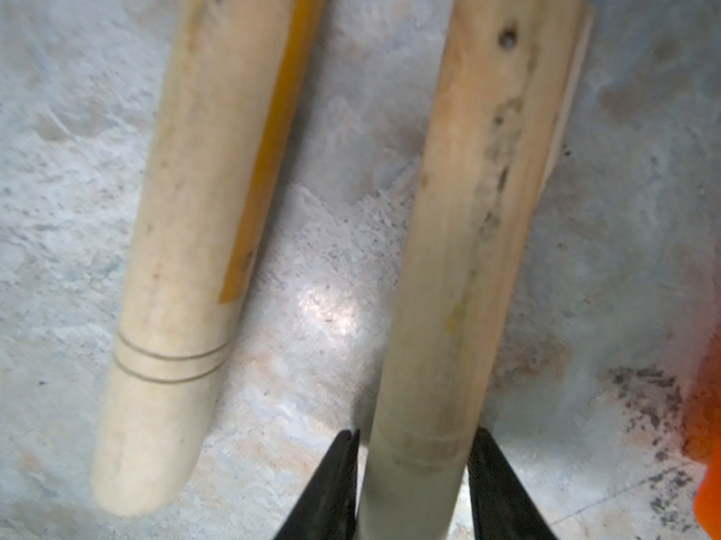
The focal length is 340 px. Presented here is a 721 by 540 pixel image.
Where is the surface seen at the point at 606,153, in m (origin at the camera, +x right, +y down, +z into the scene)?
(0.052, -0.023, 0.064)

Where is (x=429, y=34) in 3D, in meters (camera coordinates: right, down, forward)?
(0.014, -0.044, 0.065)

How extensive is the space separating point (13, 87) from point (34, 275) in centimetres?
4.7

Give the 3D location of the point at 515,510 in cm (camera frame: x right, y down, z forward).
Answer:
(3.0, 4.4, 6.3)

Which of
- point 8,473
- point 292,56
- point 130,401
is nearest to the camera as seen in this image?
point 292,56

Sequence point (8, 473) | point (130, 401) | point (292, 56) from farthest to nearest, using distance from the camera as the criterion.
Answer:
point (8, 473)
point (130, 401)
point (292, 56)

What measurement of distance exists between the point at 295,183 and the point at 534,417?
0.085 metres

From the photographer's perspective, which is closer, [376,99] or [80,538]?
[376,99]

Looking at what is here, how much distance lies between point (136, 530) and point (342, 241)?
13.5 cm

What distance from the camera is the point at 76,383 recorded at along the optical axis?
121 mm

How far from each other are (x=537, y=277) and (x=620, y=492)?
0.222 feet

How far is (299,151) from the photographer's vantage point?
7.9 centimetres

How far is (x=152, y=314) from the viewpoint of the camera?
0.075 meters

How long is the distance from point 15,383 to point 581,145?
0.585 ft

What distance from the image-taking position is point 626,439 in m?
0.083

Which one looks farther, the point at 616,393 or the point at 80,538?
the point at 80,538

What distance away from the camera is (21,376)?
12.5 centimetres

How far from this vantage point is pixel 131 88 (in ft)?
0.278

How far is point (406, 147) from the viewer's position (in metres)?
0.073

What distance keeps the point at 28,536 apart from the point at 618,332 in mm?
223

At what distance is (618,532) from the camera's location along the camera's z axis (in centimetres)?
9.3

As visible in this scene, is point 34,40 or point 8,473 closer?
point 34,40

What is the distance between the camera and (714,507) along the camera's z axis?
0.067 metres
